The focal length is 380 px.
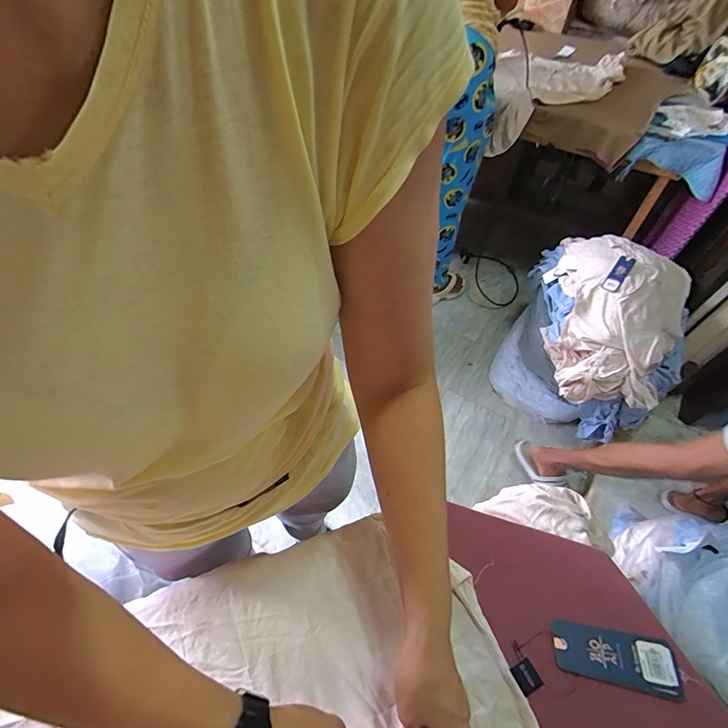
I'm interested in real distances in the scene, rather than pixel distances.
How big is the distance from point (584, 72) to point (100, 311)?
1.932 meters

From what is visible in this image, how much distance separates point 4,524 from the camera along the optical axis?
9.75 inches

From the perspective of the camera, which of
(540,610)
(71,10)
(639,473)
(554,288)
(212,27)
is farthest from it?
(554,288)

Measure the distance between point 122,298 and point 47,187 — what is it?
0.165ft

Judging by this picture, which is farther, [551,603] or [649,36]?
[649,36]

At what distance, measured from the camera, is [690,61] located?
4.756ft

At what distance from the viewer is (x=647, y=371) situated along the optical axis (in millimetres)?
1117

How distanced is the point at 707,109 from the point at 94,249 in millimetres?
1837

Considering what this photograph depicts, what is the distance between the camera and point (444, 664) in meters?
0.311

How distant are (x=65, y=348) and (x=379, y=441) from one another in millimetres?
245

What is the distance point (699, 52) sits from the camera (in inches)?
56.41

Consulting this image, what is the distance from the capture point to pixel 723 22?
4.648 ft

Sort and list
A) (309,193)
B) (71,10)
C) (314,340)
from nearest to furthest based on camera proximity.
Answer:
1. (71,10)
2. (309,193)
3. (314,340)

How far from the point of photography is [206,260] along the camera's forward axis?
19.6cm

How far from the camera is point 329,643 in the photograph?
0.404m

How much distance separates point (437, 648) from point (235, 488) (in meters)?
0.216

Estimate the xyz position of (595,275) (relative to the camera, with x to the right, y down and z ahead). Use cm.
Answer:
(70.1, -26.3, 117.8)

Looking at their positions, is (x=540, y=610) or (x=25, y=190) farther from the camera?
(x=540, y=610)

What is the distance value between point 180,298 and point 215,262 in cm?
2.6

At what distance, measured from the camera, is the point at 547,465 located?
4.165 ft

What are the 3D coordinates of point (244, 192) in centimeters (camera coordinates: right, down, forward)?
(-5.8, -8.3, 18.9)

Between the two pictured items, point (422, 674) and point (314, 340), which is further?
point (422, 674)

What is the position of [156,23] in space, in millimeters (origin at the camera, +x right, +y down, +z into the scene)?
(-75, -123, 143)
